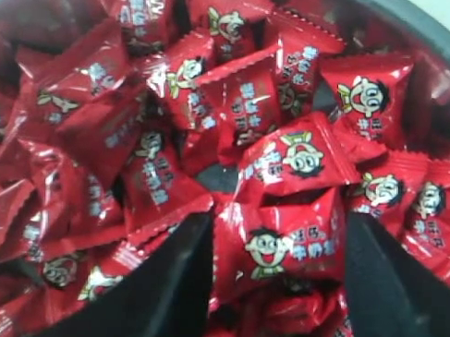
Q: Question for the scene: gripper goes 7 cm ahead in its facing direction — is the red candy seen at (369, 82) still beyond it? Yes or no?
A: no
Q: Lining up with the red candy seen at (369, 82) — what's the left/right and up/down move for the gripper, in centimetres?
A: The move is 3.0 cm right and 3.2 cm up.
